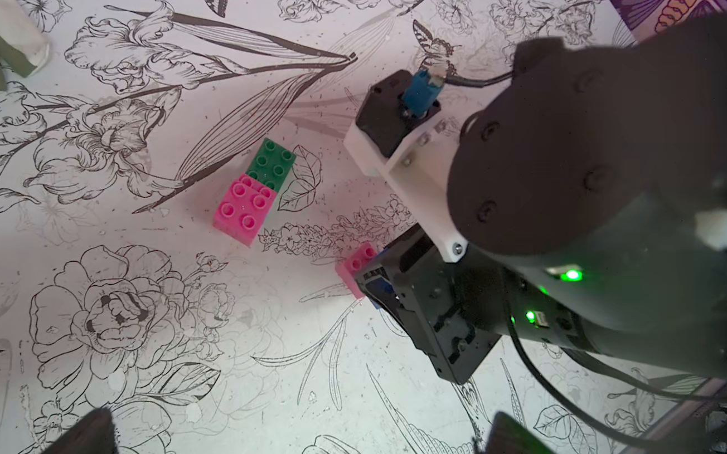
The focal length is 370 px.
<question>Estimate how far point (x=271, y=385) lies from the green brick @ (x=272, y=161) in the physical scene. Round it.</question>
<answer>17 centimetres</answer>
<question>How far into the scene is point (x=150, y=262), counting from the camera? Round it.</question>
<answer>26 centimetres</answer>
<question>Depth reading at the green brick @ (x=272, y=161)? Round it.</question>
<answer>31 centimetres</answer>
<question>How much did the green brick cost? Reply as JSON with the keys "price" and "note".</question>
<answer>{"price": null, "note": "The price can't be told from the photo."}</answer>
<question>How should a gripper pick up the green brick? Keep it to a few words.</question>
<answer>Grip opposite sides gently, then lift.</answer>
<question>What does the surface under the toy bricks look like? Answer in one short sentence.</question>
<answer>It is a pale surface printed with dark line drawings of flowers and leaves.</answer>
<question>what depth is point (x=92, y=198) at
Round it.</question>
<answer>26 centimetres</answer>
